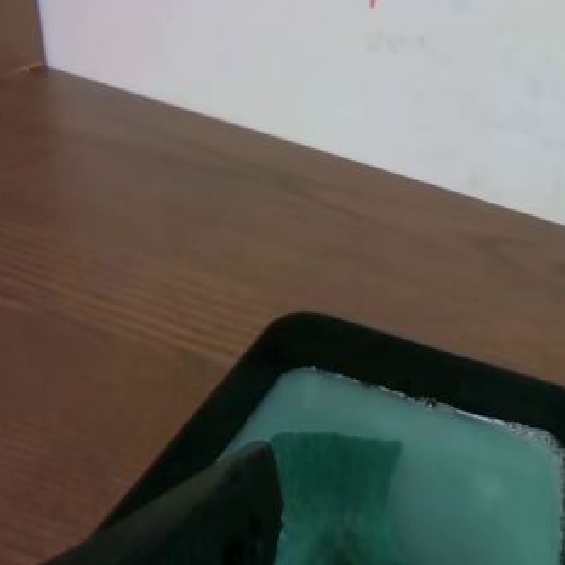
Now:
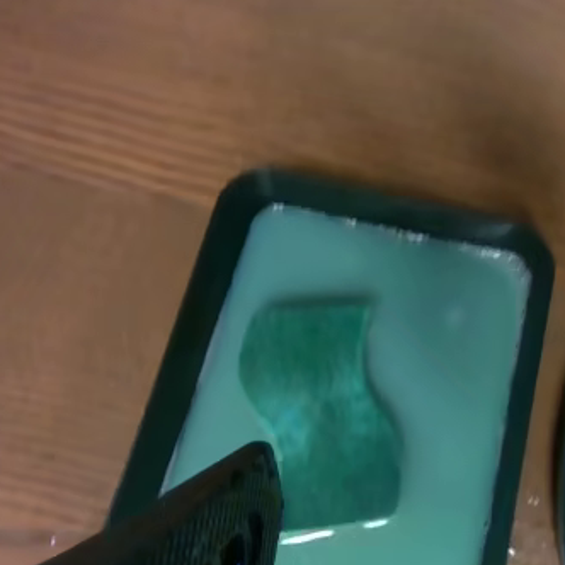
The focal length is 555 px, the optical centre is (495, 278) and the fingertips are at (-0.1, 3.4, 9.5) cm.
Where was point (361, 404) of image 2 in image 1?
[389, 550]
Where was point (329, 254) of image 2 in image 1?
[355, 410]
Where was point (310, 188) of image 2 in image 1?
[354, 334]
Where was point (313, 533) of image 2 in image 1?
out of view
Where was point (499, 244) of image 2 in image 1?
[533, 421]
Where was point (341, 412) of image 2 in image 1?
[366, 551]
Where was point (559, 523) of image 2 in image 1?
out of view
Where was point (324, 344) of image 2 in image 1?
[355, 469]
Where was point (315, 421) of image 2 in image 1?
[335, 551]
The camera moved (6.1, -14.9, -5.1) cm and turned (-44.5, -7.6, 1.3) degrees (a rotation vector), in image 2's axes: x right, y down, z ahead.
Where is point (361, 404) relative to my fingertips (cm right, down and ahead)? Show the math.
Same point in image 1: (389, 550)
Lens distortion: small
With the camera's turn undone = (389, 550) rotated by (44.5, 7.6, -1.3) degrees = (472, 94)
Disparity in y = 94 − 404 = -310 px
Pixels from centre = 94 − 278 = -184 px
Depth = (focal length × move down − pixels from centre × move ahead) / disparity = (555 × (-14.9) − (-184) × (-5.1)) / (-310) = (-8269.5 − 938.4) / (-310) = -9207.9 / (-310) = 29.7 cm
Right of the camera = (x − centre x) × depth / focal length = (361 − 495) × 29.7 / 555 = -7.2 cm
Down from the camera = (y − centre y) × depth / focal length = (404 − 278) × 29.7 / 555 = 6.7 cm
Offset = (right, down, depth) − fingertips = (-7.2, 6.7, 29.7) − (-0.1, 3.4, 9.5) = (-7.1, 3.3, 20.2) cm
If I closed now, would that point be between the fingertips? no
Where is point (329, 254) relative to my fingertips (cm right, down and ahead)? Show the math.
Same point in image 1: (355, 410)
Lens distortion: small
With the camera's turn undone = (355, 410) rotated by (44.5, 7.6, -1.3) degrees = (420, -52)
Disparity in y = -52 − 254 = -306 px
Pixels from centre = -52 − 278 = -330 px
Depth = (focal length × move down − pixels from centre × move ahead) / disparity = (555 × (-14.9) − (-330) × (-5.1)) / (-306) = (-8269.5 − 1683) / (-306) = -9952.5 / (-306) = 32.5 cm
Right of the camera = (x − centre x) × depth / focal length = (329 − 495) × 32.5 / 555 = -9.7 cm
Down from the camera = (y − centre y) × depth / focal length = (254 − 278) × 32.5 / 555 = -1.4 cm
Offset = (right, down, depth) − fingertips = (-9.7, -1.4, 32.5) − (-0.1, 3.4, 9.5) = (-9.6, -4.8, 23.0) cm
If I closed now, would that point be between the fingertips? no
